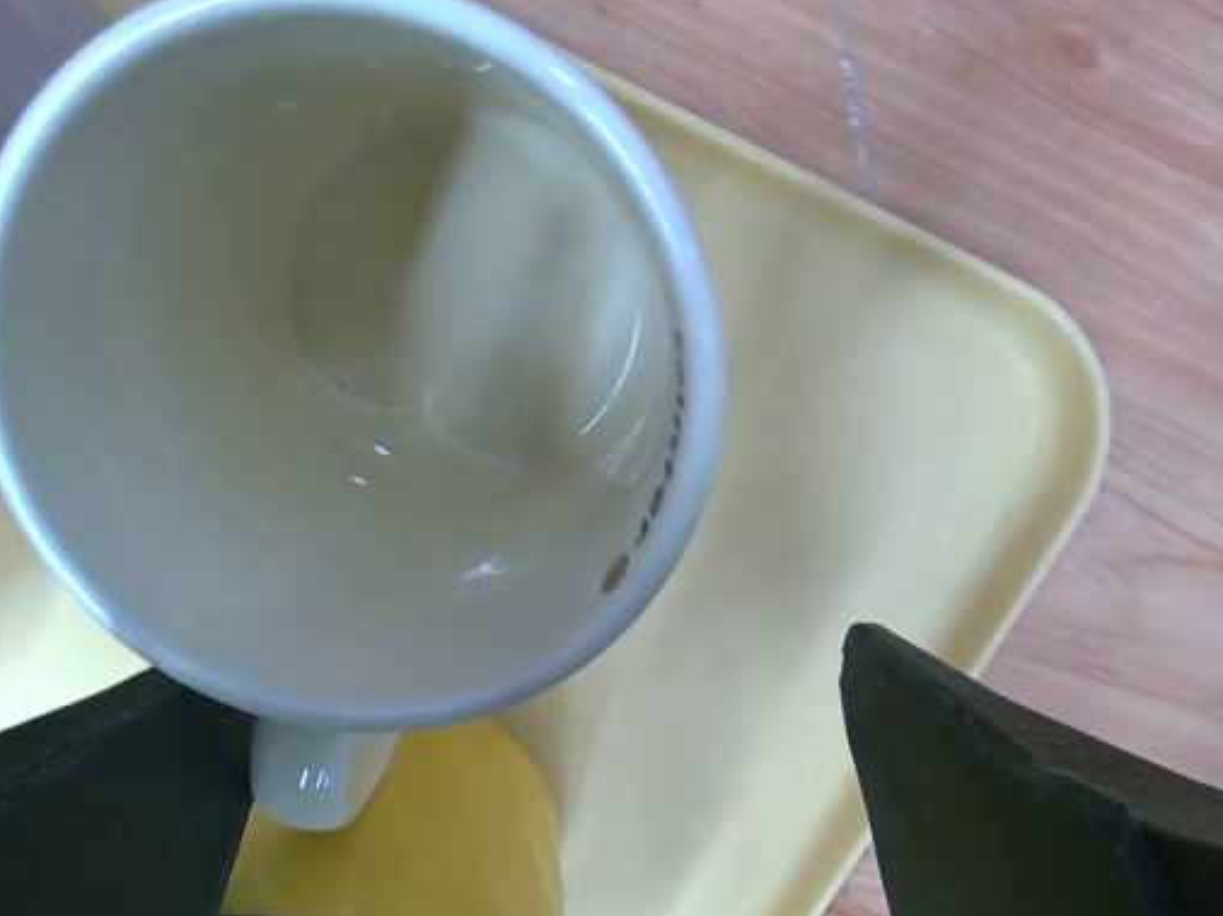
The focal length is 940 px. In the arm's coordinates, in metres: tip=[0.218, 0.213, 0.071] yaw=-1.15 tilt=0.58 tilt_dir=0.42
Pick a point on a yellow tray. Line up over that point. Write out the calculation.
Yellow tray: pixel (914, 453)
Where the gripper would land: (569, 542)
Offset right in the image ~ 0.073 m
Offset up in the image ~ 0.020 m
Image right, in the arm's axes = (cos(yaw), sin(yaw)) = (cos(-1.15), sin(-1.15)) = (0.408, -0.913)
Image up, in the arm's axes = (-sin(yaw), cos(yaw)) = (0.913, 0.408)
Move = offset right * image right + offset up * image up = 0.073 * (0.408, -0.913) + 0.020 * (0.913, 0.408) = (0.048, -0.058) m
New position = tip + move = (0.218, 0.213) + (0.048, -0.058) = (0.266, 0.155) m
Length of the move = sqrt(0.048**2 + (-0.058)**2) = 0.075 m
Lined up already (within 0.02 m)? 0.075 >= 0.02, so no
